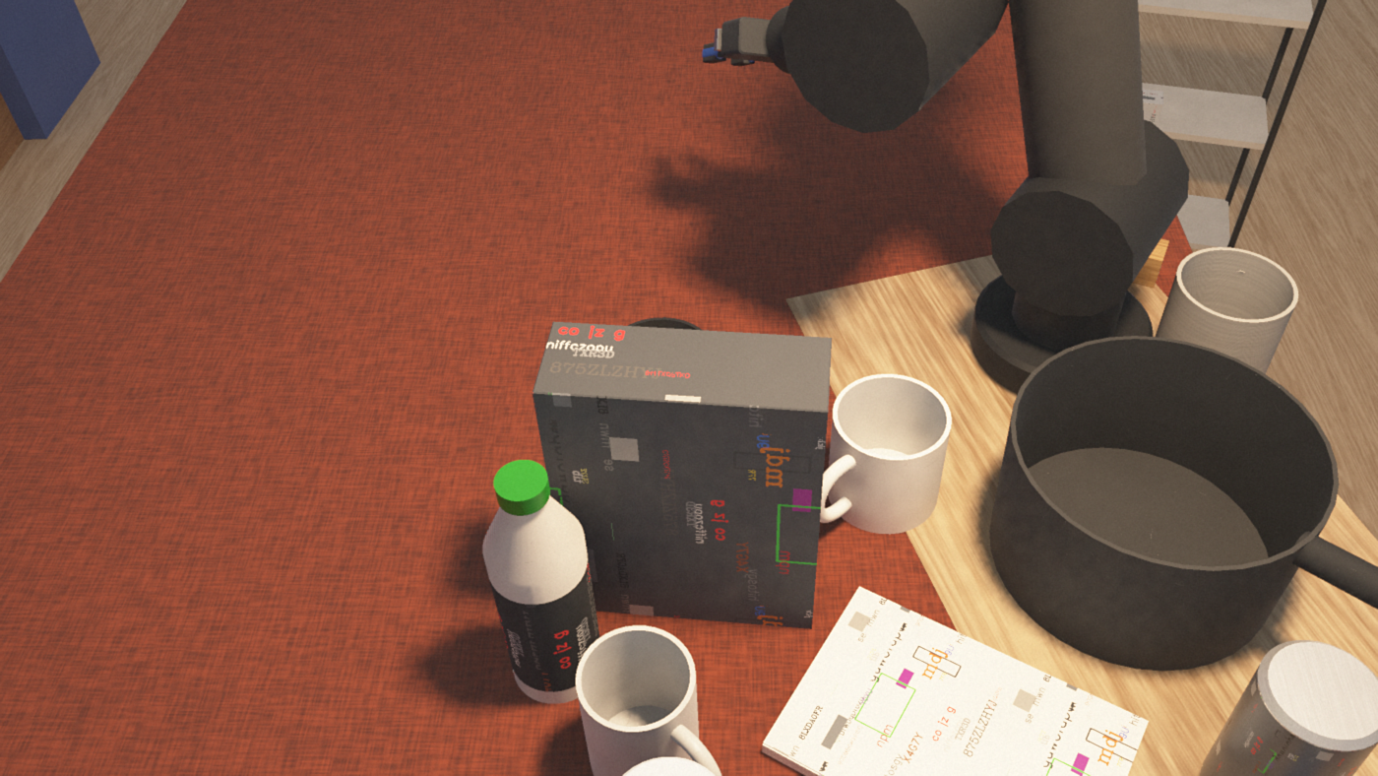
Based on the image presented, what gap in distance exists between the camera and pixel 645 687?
75.4 cm

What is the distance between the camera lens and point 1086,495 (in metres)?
0.878

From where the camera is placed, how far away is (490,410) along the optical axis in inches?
37.98

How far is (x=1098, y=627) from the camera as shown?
0.765m

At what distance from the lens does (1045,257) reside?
86.9cm

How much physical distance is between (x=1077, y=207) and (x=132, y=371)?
77.0 cm

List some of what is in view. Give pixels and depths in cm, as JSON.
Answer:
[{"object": "box", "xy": [690, 466], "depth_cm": 70.3}, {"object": "bottle", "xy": [539, 583], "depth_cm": 68.3}]

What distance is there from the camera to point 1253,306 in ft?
3.034

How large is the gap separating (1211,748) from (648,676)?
1.120 feet

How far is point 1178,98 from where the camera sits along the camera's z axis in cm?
224.5

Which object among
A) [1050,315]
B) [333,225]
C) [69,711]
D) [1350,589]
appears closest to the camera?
[1350,589]

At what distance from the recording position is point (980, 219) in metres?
1.118

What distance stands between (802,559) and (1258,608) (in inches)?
11.20

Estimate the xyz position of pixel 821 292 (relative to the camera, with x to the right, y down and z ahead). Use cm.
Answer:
(11.7, -8.4, 105.1)

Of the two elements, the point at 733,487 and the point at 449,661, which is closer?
the point at 733,487

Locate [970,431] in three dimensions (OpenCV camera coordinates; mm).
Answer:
(220, 34, 931)

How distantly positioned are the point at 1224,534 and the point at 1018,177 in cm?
44.3

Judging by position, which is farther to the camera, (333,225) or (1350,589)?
(333,225)
